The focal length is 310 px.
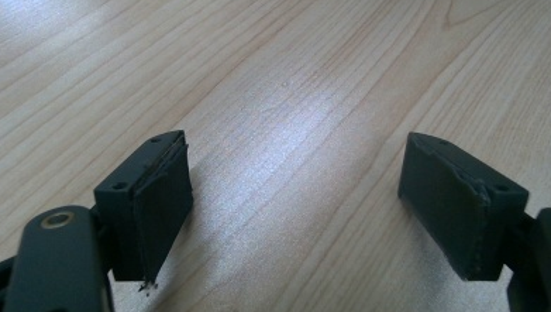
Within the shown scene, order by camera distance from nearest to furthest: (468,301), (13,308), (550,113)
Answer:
(13,308)
(468,301)
(550,113)

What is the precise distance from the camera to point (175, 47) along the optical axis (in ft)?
0.43

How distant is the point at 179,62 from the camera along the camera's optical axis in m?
0.13

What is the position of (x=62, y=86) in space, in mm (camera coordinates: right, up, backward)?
(-86, 28, -122)

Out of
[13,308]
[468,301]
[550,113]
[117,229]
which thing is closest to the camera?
[13,308]

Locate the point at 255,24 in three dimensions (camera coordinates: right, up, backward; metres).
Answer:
(-0.009, 0.060, -0.139)

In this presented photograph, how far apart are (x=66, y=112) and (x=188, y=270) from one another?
3.08 inches

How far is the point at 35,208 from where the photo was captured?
101 mm

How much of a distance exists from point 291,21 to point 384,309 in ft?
0.40

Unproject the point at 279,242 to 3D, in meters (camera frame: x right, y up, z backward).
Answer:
(0.001, -0.028, -0.098)

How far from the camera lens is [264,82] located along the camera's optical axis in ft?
0.41

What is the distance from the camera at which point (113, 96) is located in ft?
0.40

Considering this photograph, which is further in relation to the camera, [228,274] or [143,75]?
[143,75]

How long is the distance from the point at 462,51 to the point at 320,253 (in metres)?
0.11

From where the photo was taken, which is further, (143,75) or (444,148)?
(143,75)

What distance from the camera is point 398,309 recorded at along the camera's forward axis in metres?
0.09

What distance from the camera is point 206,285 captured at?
9.2cm

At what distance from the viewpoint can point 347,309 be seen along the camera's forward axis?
90 mm

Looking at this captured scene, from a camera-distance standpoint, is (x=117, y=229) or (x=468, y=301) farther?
(x=468, y=301)

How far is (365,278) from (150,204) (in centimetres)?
6.7

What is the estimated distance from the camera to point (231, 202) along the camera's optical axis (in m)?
0.10

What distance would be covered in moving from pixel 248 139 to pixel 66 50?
0.09m

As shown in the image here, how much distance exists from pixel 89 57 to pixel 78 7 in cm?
3.3
